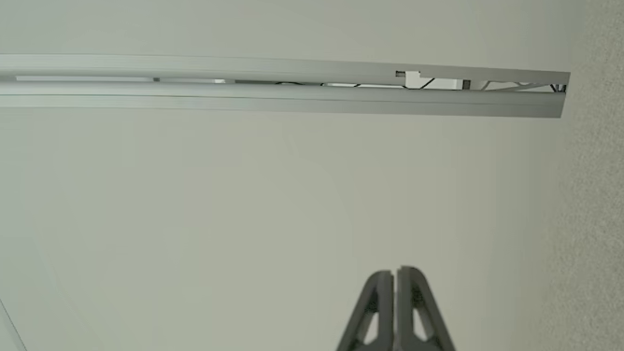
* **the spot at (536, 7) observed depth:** 568 mm
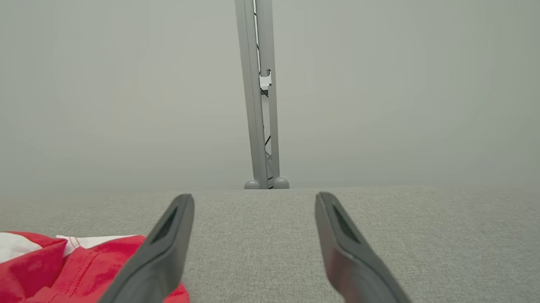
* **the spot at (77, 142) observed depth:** 743 mm
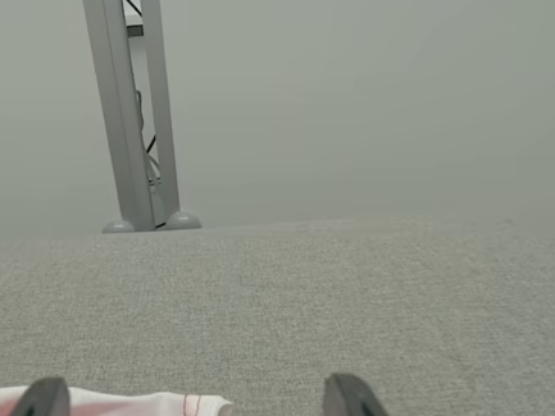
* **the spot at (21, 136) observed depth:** 653 mm
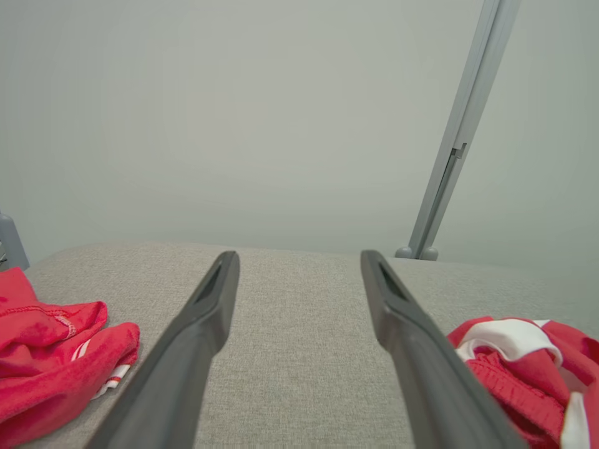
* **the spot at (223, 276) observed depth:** 91 mm
